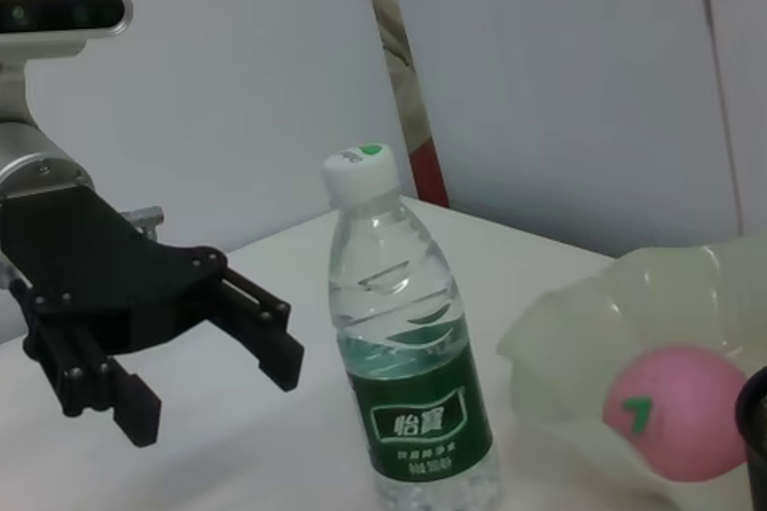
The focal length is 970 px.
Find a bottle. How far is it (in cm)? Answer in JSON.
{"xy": [396, 306], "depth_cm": 42.6}
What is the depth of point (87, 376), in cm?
35.5
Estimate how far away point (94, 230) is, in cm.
41.1
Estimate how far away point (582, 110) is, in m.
0.715
